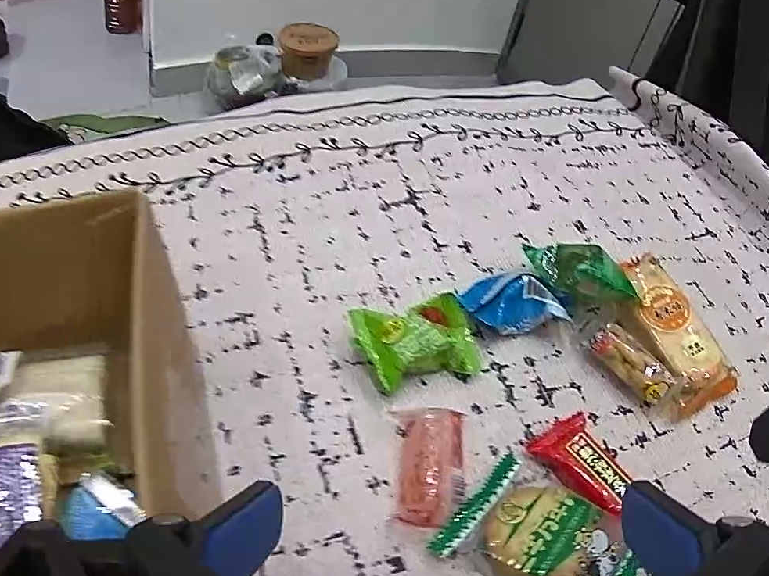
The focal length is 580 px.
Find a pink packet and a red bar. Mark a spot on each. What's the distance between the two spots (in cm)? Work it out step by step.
Pink packet: pixel (429, 466), depth ≈ 24.1 cm
Red bar: pixel (580, 462), depth ≈ 25.6 cm
Offset across the image ≈ 6.7 cm
Depth offset = 25.6 - 24.1 = 1.5 cm
Straight-line distance = √(offset across the image² + depth offset²) = √(6.7² + 1.5²) = 6.9 cm
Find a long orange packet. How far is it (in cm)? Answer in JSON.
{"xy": [677, 333], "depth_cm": 30.8}
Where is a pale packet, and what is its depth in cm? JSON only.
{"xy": [72, 388], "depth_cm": 20.7}
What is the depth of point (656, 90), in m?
0.482
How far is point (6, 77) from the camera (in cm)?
107.8
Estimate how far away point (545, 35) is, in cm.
128.8
